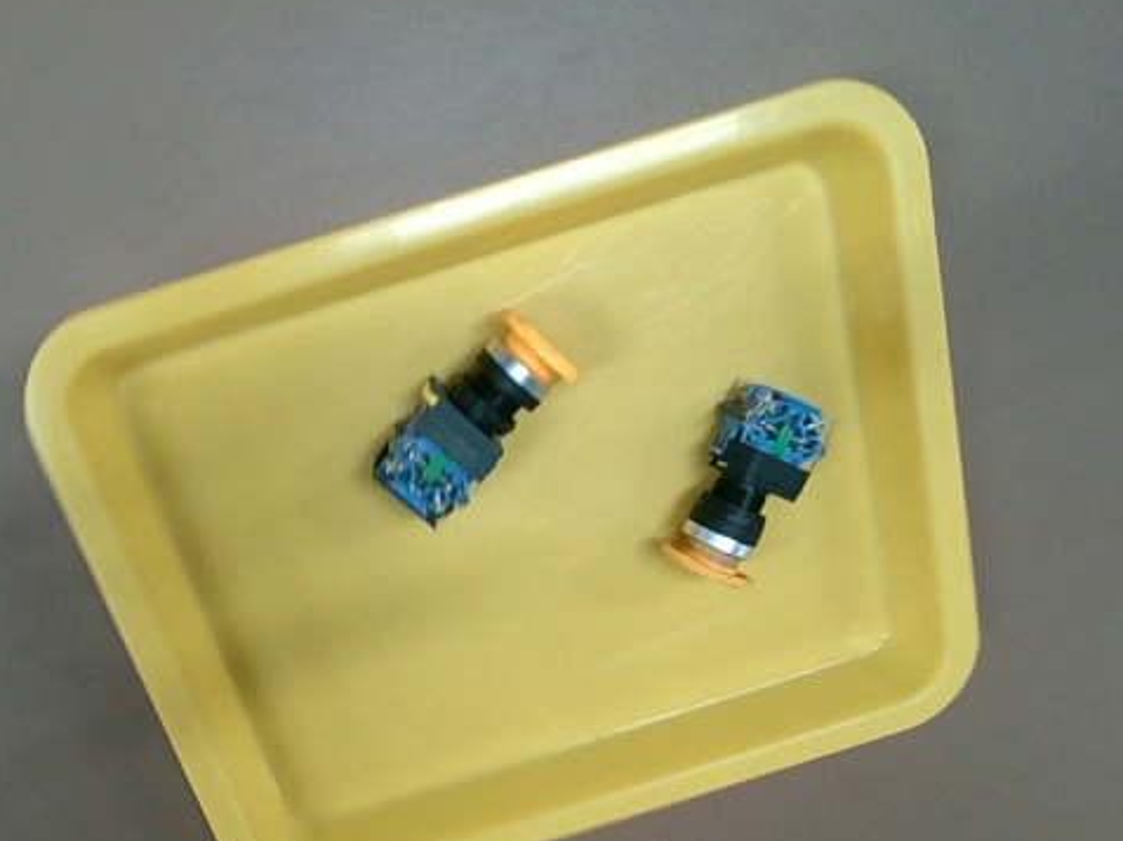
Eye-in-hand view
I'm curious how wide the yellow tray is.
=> approximately 33.1 cm
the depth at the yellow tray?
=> approximately 39.9 cm
